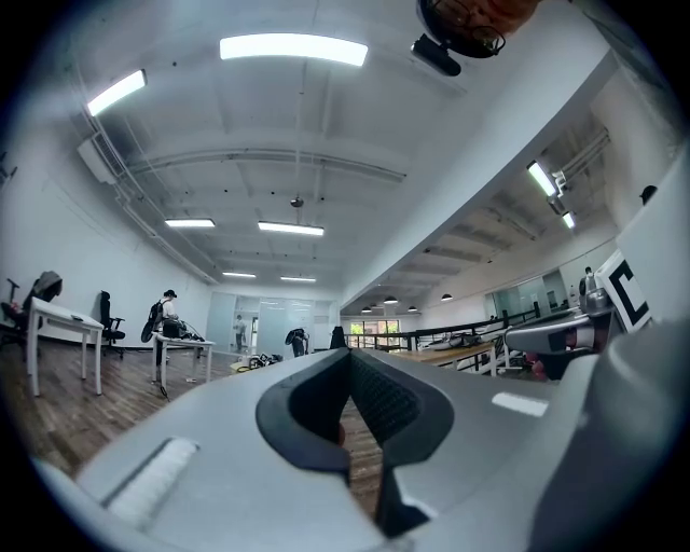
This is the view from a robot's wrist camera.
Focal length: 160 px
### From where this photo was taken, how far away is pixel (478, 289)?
1579 cm

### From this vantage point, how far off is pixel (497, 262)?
1399 cm

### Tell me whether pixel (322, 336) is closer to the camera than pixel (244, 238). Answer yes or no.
no

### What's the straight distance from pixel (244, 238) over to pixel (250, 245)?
110 cm

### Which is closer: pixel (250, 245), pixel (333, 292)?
pixel (250, 245)

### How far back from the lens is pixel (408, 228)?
650 cm

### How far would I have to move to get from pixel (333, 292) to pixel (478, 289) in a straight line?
1658 cm

